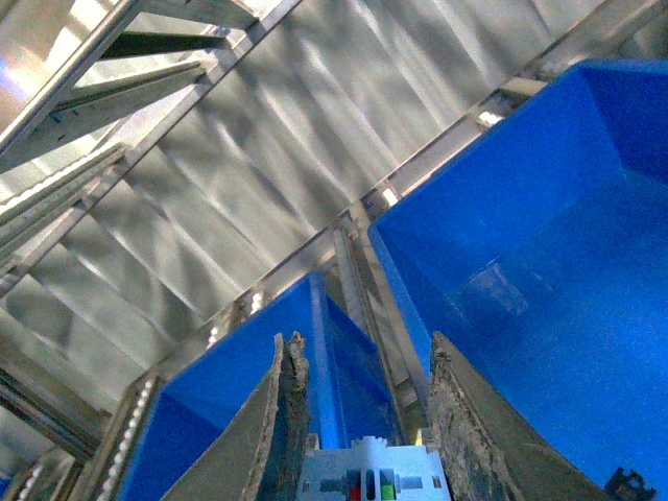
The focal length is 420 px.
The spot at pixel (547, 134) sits 56.3 centimeters from the camera.
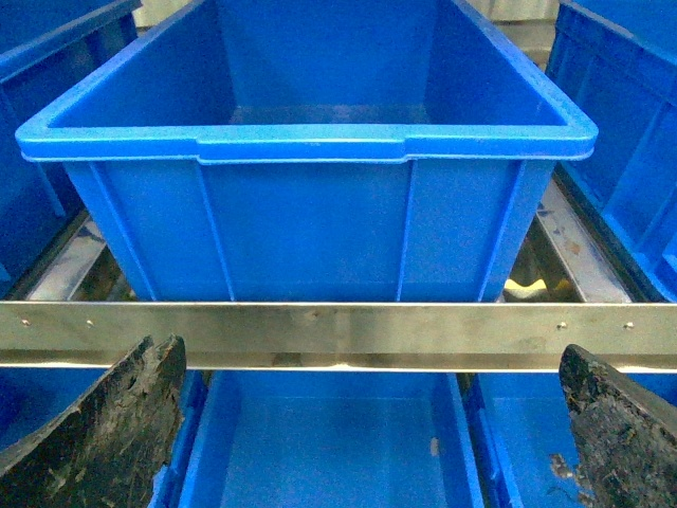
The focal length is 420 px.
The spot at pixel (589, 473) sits 8.8 centimeters from the camera.
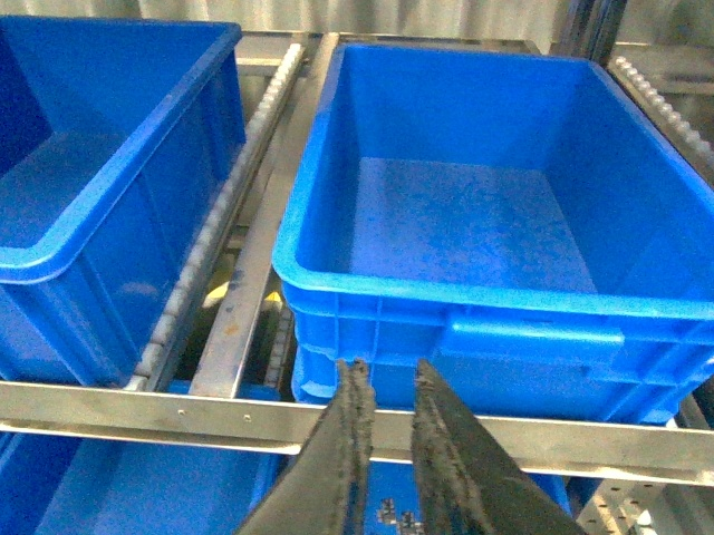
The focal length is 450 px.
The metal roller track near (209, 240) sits 52.6 centimeters from the camera.
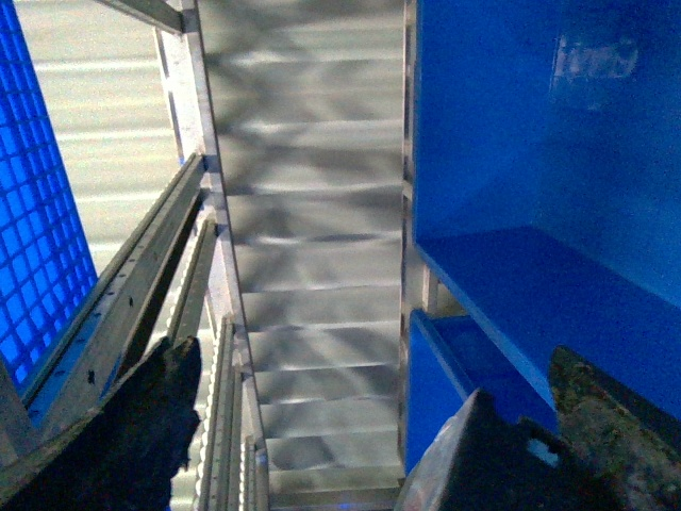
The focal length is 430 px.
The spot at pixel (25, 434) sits 19.9 centimeters from the camera.
